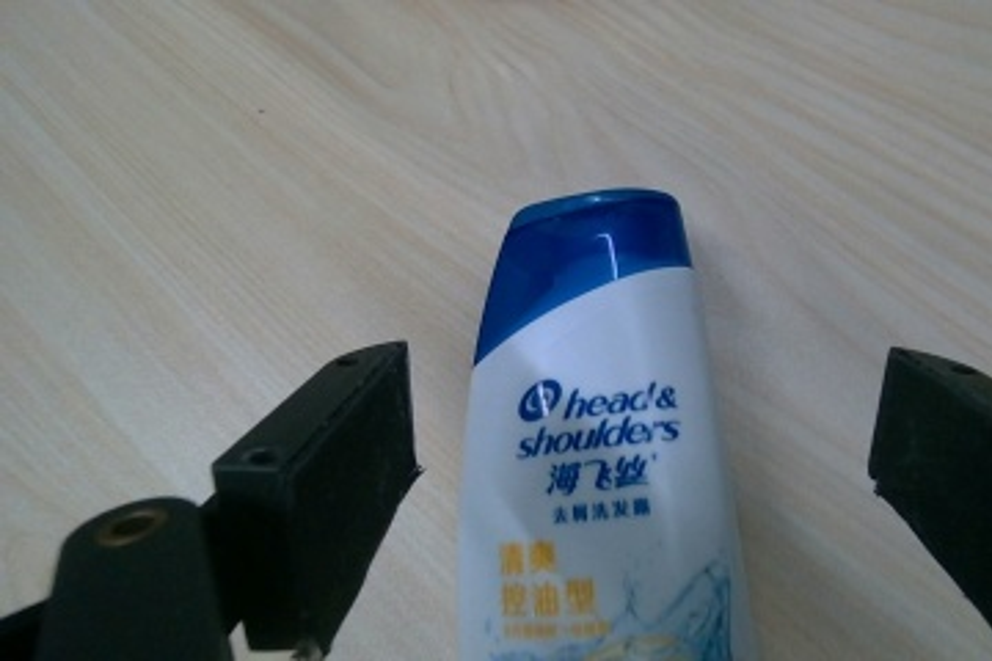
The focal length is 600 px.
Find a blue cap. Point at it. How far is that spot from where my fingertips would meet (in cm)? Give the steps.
Where the fingertips would meet: at (629, 376), depth ≈ 11.2 cm
Blue cap: at (585, 240), depth ≈ 13.2 cm
Ahead = object depth - fingertip depth = 13.2 - 11.2 = 2.0 cm
Right of the fingertips ≈ -0.8 cm
Down from the fingertips ≈ -2.8 cm
Total distance = √(ahead² + right² + down²) = √(2.0² + (-0.8)² + (-2.8)²) = 3.5 cm
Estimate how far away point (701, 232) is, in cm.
16.7
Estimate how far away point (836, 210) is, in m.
0.166
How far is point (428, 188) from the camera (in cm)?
17.7
